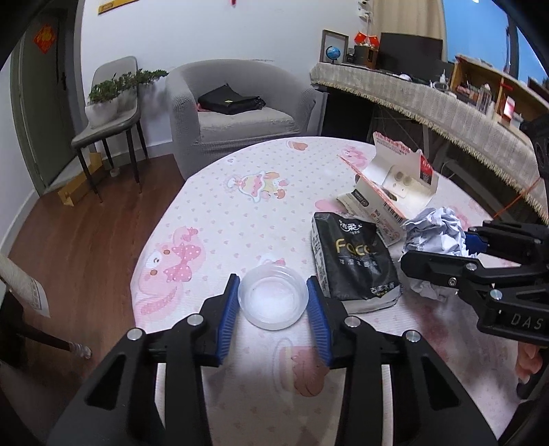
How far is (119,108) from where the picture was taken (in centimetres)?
85.8

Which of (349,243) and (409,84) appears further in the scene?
(409,84)

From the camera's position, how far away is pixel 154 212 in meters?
0.926

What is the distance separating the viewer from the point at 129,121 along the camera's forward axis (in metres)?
0.796

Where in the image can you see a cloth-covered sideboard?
(446, 106)

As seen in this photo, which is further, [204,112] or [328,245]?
[204,112]

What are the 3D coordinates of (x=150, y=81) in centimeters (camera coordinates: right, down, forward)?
(-70.8, -84.9, 84.9)

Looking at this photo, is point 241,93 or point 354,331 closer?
point 354,331

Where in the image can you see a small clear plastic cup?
(273, 297)

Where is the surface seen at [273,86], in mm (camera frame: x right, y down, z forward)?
(5, -791, 996)

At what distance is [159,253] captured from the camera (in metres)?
0.141

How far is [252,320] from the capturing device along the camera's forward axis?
4.39 inches

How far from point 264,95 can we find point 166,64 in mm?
716

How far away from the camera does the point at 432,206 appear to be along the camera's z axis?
0.217 meters

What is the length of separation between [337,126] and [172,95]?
3.851 feet

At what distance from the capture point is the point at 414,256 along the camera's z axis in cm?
10.5

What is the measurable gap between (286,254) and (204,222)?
72 millimetres

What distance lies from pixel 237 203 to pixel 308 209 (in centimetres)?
6.4

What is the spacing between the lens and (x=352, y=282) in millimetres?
113

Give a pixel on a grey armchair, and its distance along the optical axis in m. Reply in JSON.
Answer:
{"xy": [246, 127], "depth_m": 0.873}
